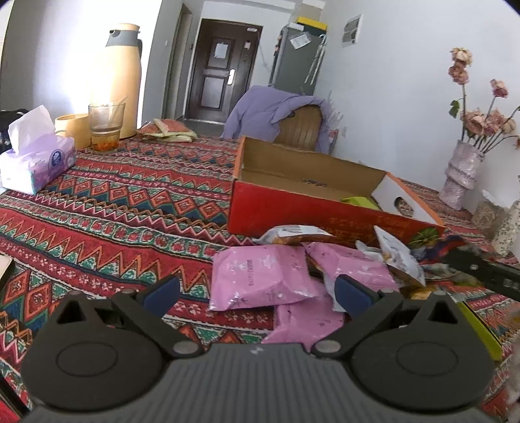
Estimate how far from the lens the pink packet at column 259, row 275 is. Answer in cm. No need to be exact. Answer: Estimated at 19 centimetres.
